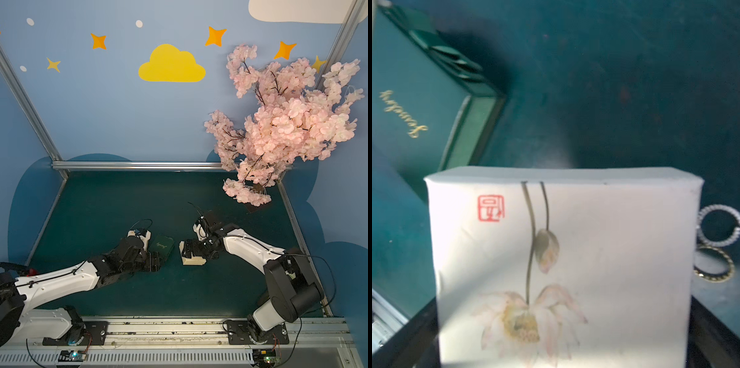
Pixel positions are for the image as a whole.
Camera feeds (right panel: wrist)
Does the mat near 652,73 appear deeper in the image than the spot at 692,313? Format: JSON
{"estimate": true}

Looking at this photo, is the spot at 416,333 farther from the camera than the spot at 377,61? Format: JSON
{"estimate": false}

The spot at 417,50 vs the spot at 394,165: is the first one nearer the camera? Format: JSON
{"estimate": true}

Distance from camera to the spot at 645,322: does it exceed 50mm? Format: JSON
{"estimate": true}

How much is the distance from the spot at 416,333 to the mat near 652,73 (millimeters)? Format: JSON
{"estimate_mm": 130}

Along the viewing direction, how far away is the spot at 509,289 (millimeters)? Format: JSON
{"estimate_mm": 70}

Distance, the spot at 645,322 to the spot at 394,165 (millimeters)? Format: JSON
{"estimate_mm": 171}

